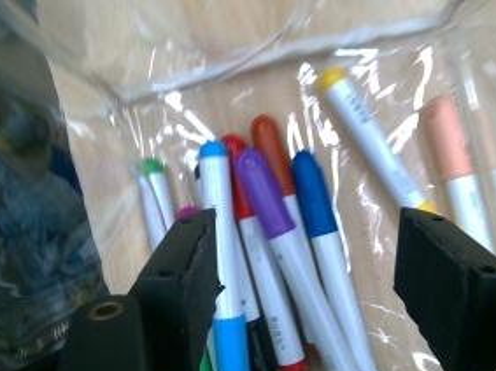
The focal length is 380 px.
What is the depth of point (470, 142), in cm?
22.6
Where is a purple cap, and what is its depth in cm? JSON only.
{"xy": [260, 186], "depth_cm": 19.6}
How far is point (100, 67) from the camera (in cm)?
22.1
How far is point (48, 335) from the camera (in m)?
0.237
